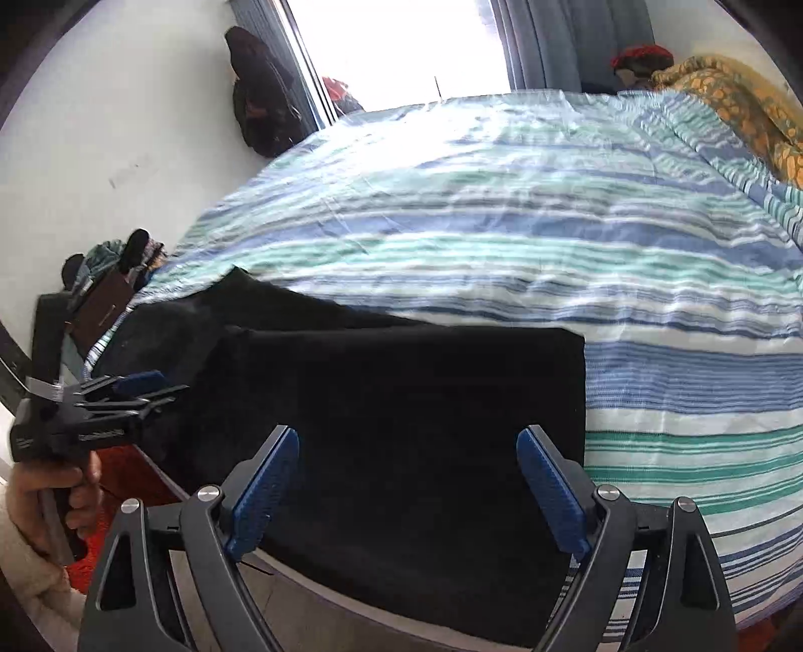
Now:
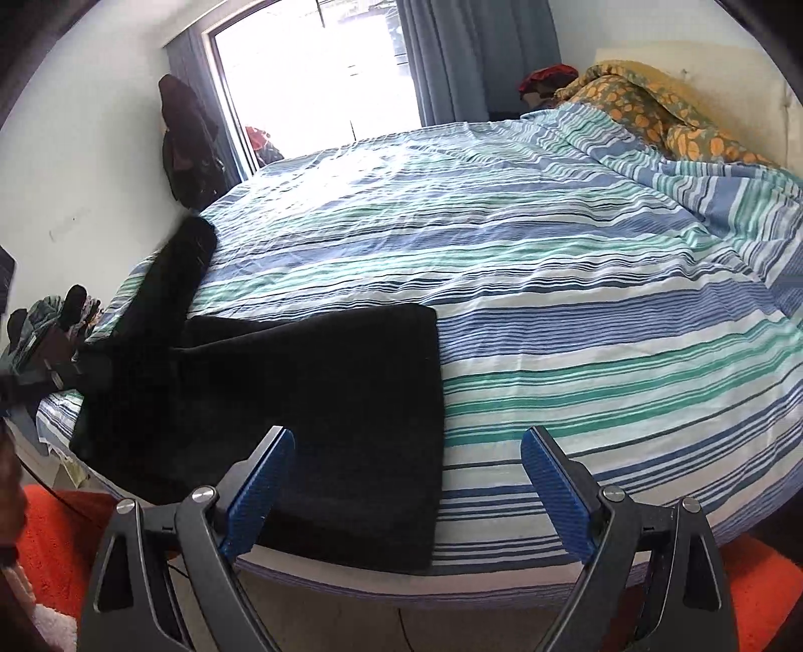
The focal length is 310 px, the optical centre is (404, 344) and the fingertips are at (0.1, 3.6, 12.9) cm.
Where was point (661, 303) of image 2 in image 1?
[781, 366]
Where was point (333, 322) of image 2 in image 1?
[461, 338]
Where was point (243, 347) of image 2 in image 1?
[335, 345]
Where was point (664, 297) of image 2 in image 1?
[784, 359]
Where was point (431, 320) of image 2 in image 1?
[579, 351]
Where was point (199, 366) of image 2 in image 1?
[271, 353]
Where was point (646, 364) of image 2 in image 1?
[763, 442]
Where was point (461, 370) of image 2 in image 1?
[605, 423]
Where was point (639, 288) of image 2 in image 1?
[765, 344]
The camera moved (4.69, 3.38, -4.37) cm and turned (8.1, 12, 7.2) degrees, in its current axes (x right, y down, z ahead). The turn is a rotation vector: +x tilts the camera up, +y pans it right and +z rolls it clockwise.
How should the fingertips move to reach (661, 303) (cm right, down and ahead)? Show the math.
Match in image 1: (781, 366)
Lens distortion: significant, but it mostly cancels in the depth
Without the rotation = (781, 366) rotated by (-8.1, -12, -7.2) degrees = (656, 367)
Parallax in y = 367 - 303 = 64 px
Pixels from centre = 367 - 344 = 23 px
Depth = (focal length * move down - pixels from centre * move ahead) / parallax = (310 * 3.38 - 23 * (-4.37)) / 64 = (1047.8 - (-100.51)) / 64 = 1148.31 / 64 = 17.9 cm
Right of the camera: about 20.1 cm
Down from the camera: about -3.2 cm
From the fingertips = (right, down, depth) - fingertips = (20.1, -3.2, 17.9) - (0.1, 3.6, 12.9) = (20.0, -6.8, 5.0) cm
Between the fingers? no
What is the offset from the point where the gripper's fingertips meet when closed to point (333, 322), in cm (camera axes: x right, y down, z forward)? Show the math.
Match in image 1: (461, 338)
Lens distortion: small
Without the rotation = (461, 338) rotated by (-8.1, -12, -7.2) degrees = (397, 379)
Parallax in x = 397 - 333 = 64 px
Pixels from centre = 397 - 404 = -7 px
Depth = (focal length * move right - pixels from centre * move ahead) / parallax = (310 * 4.69 - (-7) * (-4.37)) / 64 = (1453.9 - 30.59) / 64 = 1423.31 / 64 = 22.2 cm
Right of the camera = (x - centre x) * depth / focal length = (333 - 404) * 22.2 / 310 = -5.1 cm
Down from the camera = (y - centre y) * depth / focal length = (322 - 344) * 22.2 / 310 = -1.6 cm
From the fingertips = (right, down, depth) - fingertips = (-5.1, -1.6, 22.2) - (0.1, 3.6, 12.9) = (-5.2, -5.2, 9.3) cm
Between the fingers? no
